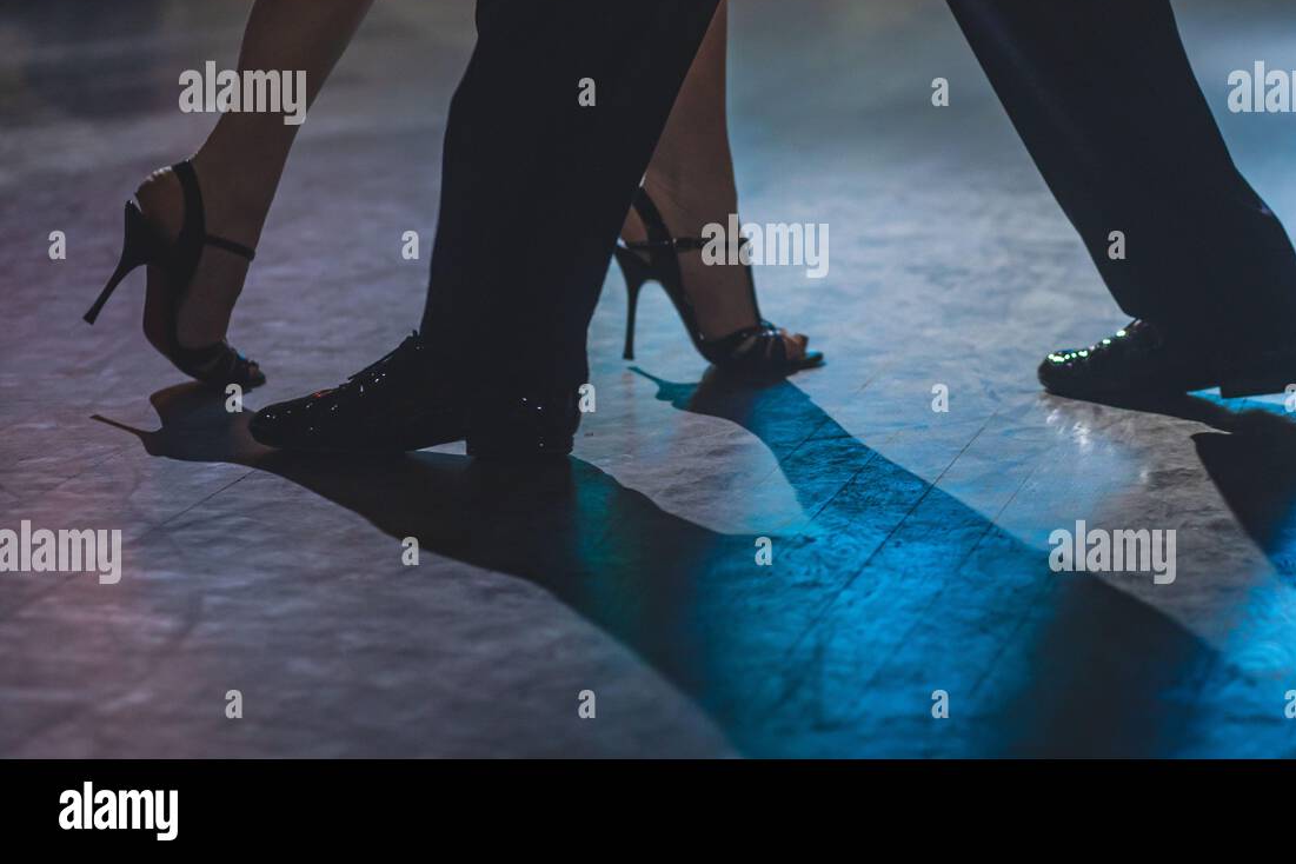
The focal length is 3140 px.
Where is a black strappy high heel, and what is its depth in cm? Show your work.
Location: (178, 284)
Edge pixels: (172, 167), (212, 385)
Size in the image = √((212 - 172)² + (385 - 167)²) = 222 px
Actual size ≈ 20.3 cm
Depth = focal length × actual size / size in the image = 3140 × 20.3 / 222 = 287.1 cm
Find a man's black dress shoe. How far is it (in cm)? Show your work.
Location: (414, 414)
Edge pixels: (250, 420), (577, 417)
Size in the image = √((577 - 250)² + (420 - 417)²) = 327 px
Actual size ≈ 28.0 cm
Depth = focal length × actual size / size in the image = 3140 × 28.0 / 327 = 268.9 cm
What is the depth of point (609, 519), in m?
2.56
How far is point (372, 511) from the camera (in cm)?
257.9
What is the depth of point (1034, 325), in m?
3.12
